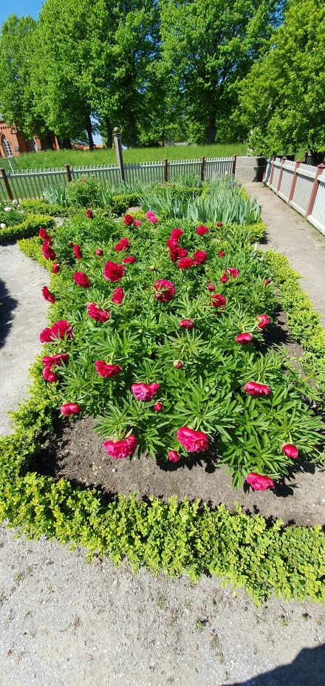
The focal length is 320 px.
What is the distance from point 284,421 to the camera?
6.73 ft

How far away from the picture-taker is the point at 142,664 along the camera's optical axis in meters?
1.71

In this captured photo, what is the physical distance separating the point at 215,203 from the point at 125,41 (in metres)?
24.4

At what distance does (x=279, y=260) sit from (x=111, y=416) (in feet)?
14.7

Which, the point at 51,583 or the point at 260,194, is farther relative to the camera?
the point at 260,194

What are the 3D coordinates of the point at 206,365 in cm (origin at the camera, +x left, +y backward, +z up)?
(-32, -237, -17)

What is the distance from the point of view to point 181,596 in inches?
77.0

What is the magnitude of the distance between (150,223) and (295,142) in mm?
12341

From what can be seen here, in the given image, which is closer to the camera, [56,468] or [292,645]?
[292,645]

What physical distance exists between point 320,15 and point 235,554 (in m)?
17.2

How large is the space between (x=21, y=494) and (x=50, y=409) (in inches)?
33.8

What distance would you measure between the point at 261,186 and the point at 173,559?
16424mm

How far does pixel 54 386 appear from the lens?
10.1 ft

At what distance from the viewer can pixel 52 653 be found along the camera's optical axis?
1.76m

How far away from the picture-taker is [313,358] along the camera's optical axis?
332 centimetres

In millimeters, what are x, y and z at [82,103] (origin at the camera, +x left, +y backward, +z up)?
(6509, -26188, 19408)

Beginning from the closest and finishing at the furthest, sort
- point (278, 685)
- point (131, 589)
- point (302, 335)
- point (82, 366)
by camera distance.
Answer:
1. point (278, 685)
2. point (131, 589)
3. point (82, 366)
4. point (302, 335)

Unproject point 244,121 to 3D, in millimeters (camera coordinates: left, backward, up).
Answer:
(-4127, -16156, 11085)

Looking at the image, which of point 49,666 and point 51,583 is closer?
point 49,666

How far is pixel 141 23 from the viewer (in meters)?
23.3

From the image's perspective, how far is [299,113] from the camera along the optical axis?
1243 cm

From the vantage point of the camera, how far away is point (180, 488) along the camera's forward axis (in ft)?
8.10

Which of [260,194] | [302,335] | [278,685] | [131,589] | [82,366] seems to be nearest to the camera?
[278,685]
